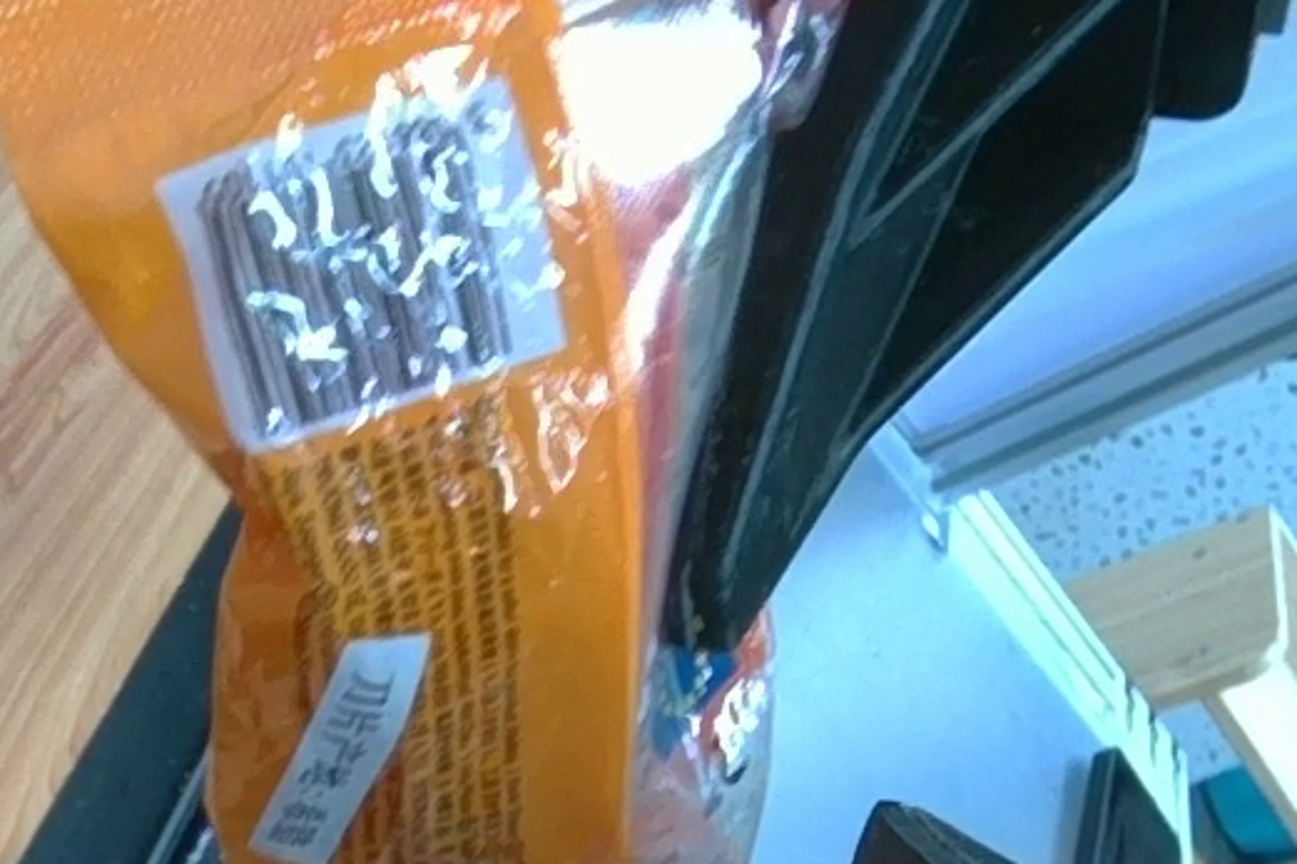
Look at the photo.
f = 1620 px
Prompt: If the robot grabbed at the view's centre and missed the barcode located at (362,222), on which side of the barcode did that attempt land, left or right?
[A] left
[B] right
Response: [B] right

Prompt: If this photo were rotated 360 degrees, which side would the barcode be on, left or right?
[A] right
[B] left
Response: [B] left

